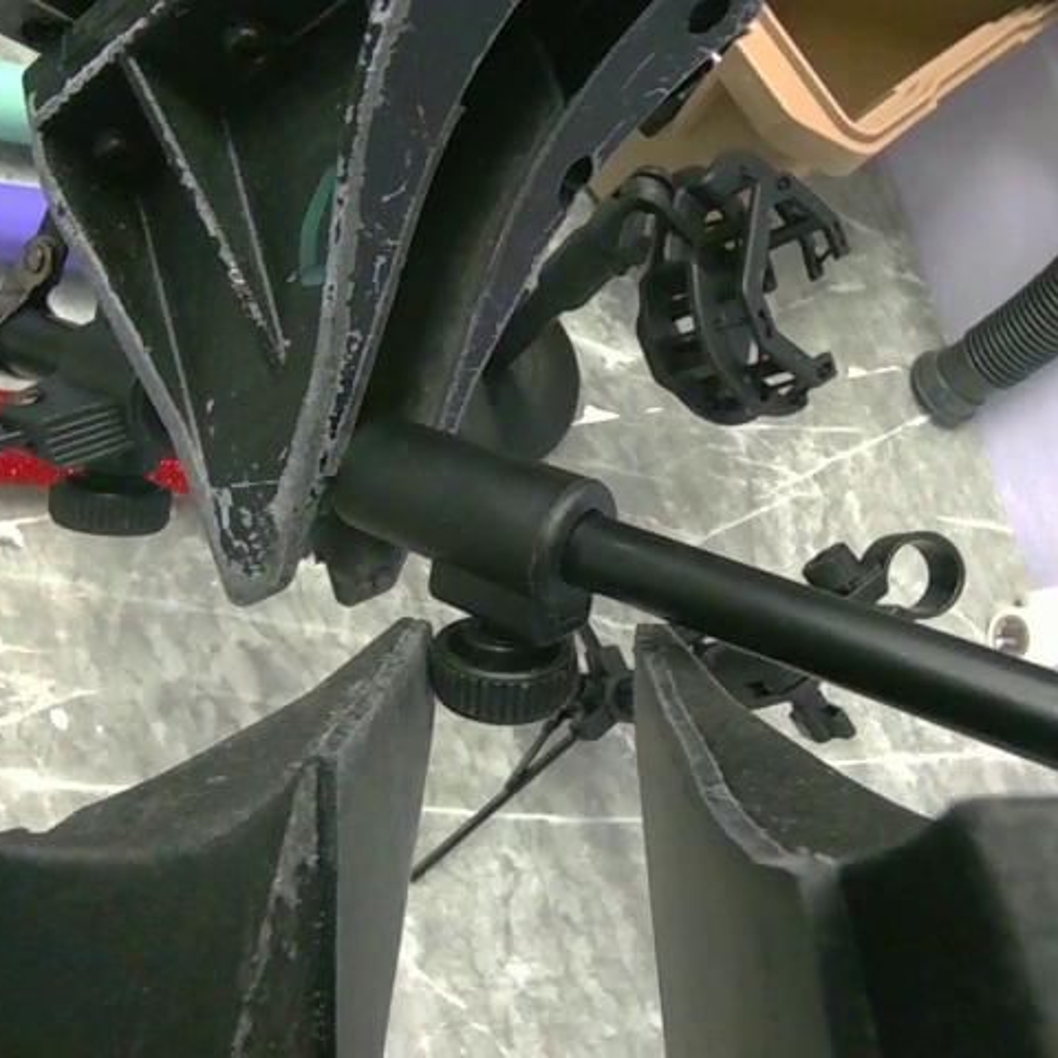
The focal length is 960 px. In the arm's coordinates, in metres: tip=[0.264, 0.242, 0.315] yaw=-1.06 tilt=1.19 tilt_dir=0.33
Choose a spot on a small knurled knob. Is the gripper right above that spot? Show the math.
Small knurled knob: pixel (505, 682)
Going straight down, the gripper lands at: (529, 644)
Error right in the picture ≈ -0.008 m
Error up in the picture ≈ -0.007 m
Picture right, in the arm's axes = (cos(yaw), sin(yaw)) = (cos(-1.06), sin(-1.06)) = (0.489, -0.872)
Picture up, in the arm's axes = (-sin(yaw), cos(yaw)) = (0.872, 0.489)
Move = error right × picture right + error up × picture up = -0.008 × (0.489, -0.872) + (-0.007) × (0.872, 0.489) = (-0.010, 0.004) m
Goal = tip + move = (0.264, 0.242) + (-0.010, 0.004) = (0.254, 0.246) m
Length of the move = √((-0.010)² + 0.004²) = 0.011 m
Lined up (within 0.02 m)? 0.011 < 0.02, so yes
